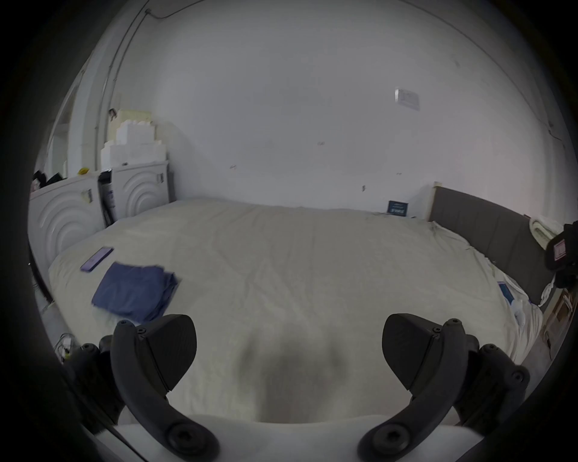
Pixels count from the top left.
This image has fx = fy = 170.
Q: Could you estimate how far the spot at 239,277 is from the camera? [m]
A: Its depth is about 0.408 m.
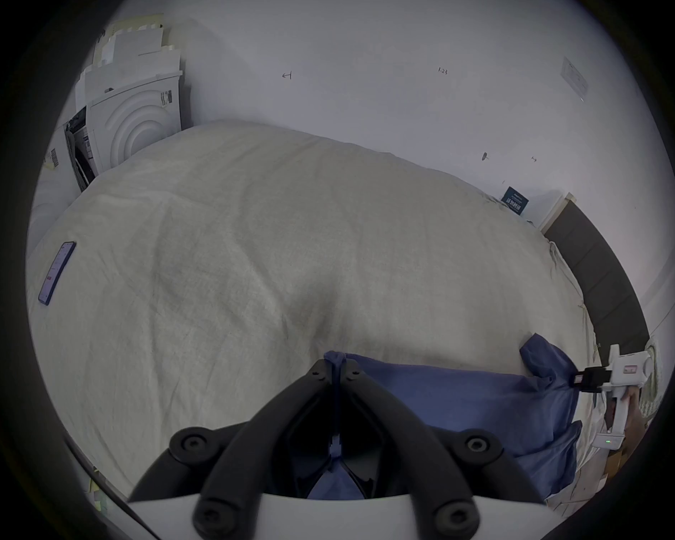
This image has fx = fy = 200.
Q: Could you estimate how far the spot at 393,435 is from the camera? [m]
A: Its depth is about 0.048 m.
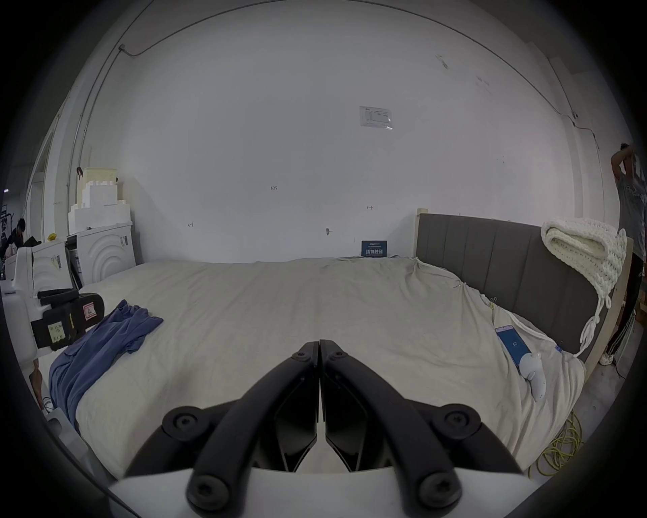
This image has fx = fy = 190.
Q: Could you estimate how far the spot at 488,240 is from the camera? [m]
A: Its depth is about 0.528 m.
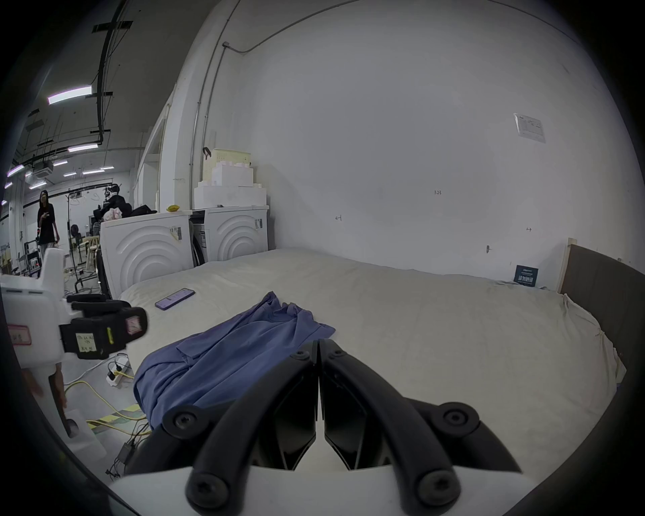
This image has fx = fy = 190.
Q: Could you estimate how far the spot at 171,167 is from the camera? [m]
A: Its depth is about 1.420 m.
